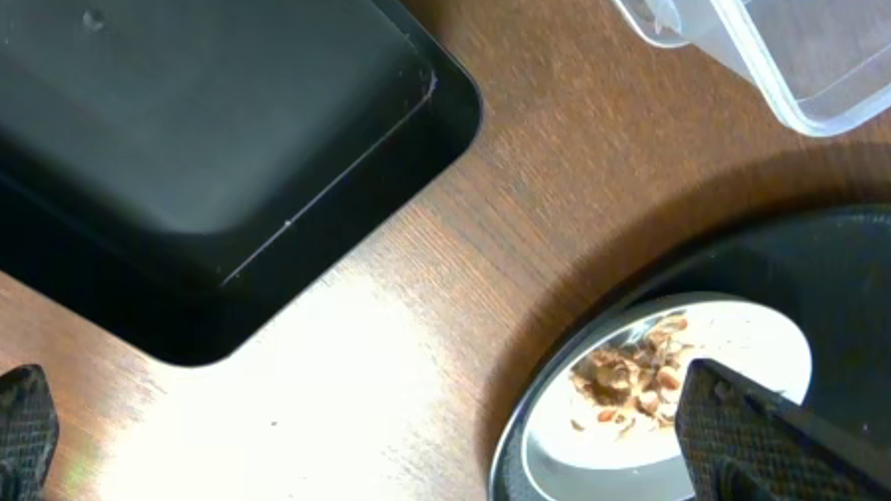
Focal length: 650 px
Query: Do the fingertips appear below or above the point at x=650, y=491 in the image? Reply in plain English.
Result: The fingertips appear above the point at x=650, y=491 in the image.
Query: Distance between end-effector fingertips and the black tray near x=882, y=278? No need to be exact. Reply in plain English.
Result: 434 millimetres from the fingertips.
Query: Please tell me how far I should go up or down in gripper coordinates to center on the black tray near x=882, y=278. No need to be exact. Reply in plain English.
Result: Move 160 millimetres down.
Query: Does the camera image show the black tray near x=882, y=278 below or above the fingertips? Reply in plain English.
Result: In the camera image, the black tray near x=882, y=278 is above the fingertips.
